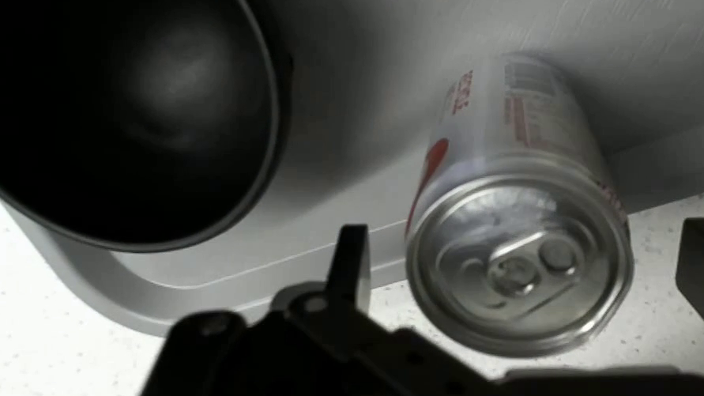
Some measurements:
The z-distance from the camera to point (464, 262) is 13.9 centimeters.
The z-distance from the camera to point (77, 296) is 29.7 centimeters.
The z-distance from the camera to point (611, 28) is 20.2 centimeters.
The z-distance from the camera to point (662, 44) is 20.1 centimeters.
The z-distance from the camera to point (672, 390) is 8.7 centimeters.
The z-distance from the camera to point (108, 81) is 23.7 centimeters.
